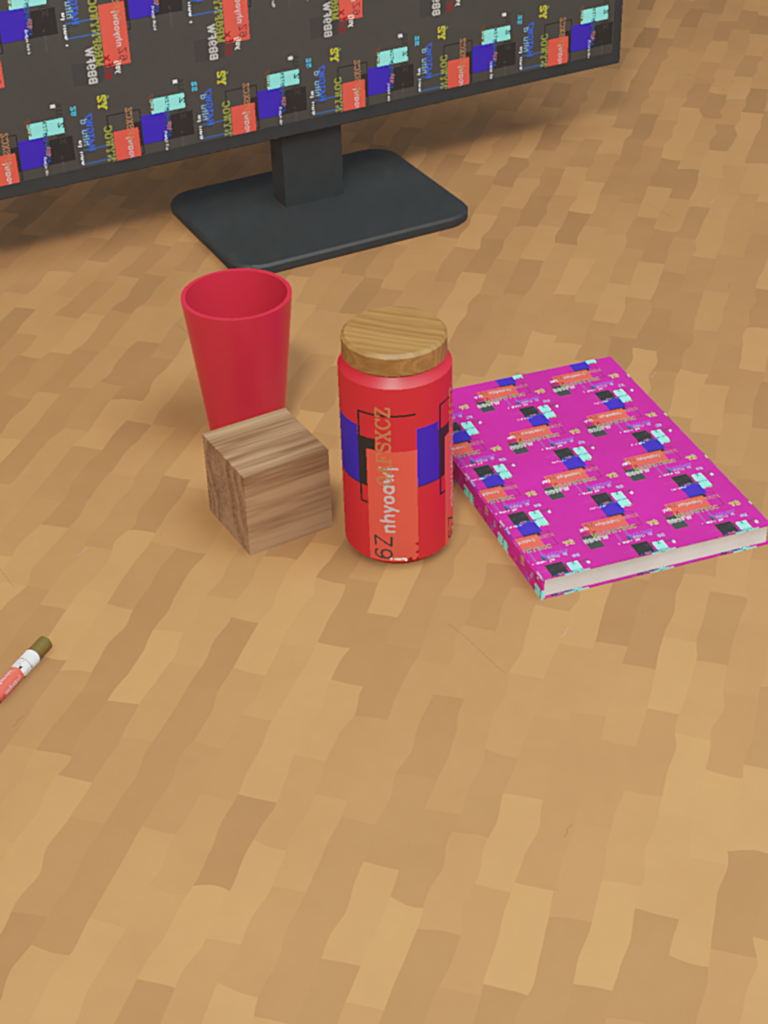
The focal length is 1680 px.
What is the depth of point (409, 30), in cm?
139.2
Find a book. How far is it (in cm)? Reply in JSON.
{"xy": [592, 479], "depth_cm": 107.2}
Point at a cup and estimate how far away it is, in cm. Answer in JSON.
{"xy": [239, 346], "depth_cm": 108.6}
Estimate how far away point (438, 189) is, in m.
1.46
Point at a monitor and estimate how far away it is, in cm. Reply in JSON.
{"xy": [277, 89], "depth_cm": 136.2}
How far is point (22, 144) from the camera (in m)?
1.28
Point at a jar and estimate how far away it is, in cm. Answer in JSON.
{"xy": [396, 433], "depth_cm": 96.8}
